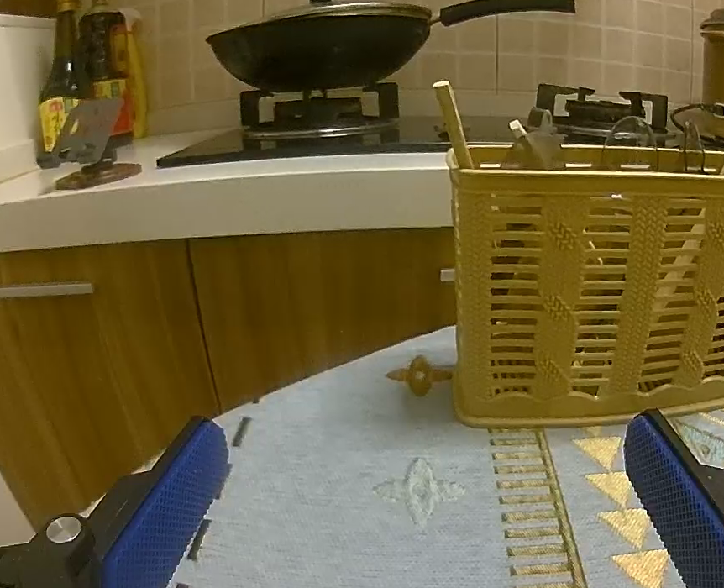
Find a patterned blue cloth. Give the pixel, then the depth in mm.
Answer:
[428, 563], 200 mm

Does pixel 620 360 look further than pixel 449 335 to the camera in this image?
No

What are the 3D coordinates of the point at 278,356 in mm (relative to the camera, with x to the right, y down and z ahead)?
(-82, 60, 495)

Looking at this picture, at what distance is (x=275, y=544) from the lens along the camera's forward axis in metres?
0.216

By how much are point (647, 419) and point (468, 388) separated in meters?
0.184

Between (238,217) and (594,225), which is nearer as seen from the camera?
(594,225)

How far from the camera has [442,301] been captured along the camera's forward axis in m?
0.461

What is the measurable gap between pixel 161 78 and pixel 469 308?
920 mm

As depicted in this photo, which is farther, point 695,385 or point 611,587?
point 695,385

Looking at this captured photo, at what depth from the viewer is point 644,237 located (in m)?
0.217

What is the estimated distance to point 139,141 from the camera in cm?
83.9

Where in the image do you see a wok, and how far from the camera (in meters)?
(327,46), 0.558 meters

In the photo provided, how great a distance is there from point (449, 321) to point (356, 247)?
11.0cm

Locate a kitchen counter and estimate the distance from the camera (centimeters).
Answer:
(176, 193), 41.5 centimeters

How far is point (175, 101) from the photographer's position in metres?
0.940

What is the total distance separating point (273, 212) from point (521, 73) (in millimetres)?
715

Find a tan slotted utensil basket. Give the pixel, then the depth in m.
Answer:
[617, 294], 0.232 m

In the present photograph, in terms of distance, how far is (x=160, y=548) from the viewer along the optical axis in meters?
0.079

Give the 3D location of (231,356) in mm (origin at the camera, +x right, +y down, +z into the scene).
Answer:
(-129, 61, 497)

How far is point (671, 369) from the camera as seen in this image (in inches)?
9.78

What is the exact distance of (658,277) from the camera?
225mm
